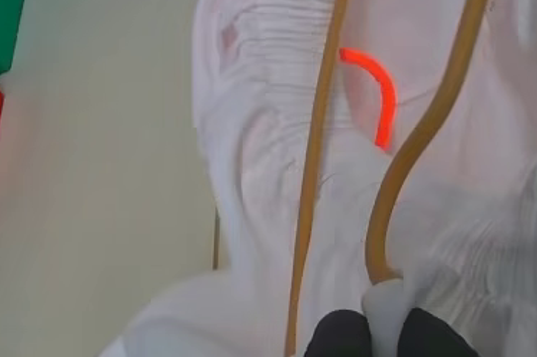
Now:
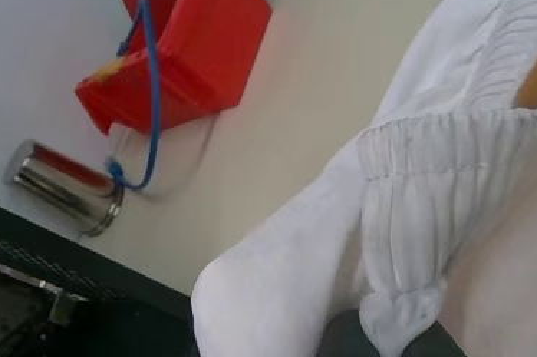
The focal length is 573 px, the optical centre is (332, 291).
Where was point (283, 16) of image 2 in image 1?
[18, 100]
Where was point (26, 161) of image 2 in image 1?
out of view
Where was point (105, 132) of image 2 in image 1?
out of view
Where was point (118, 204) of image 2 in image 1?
out of view
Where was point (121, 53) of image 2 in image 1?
out of view
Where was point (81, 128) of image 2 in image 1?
out of view
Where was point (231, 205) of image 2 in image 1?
out of view
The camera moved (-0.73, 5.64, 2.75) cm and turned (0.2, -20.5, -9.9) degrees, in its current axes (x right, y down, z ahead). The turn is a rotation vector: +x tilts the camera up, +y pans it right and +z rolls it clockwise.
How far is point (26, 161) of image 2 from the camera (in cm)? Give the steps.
Same point in image 1: out of view, so can't triangulate
Estimated depth ≈ 48.0 cm
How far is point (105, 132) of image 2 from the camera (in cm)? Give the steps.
Same point in image 1: out of view, so can't triangulate
Estimated depth ≈ 55.7 cm
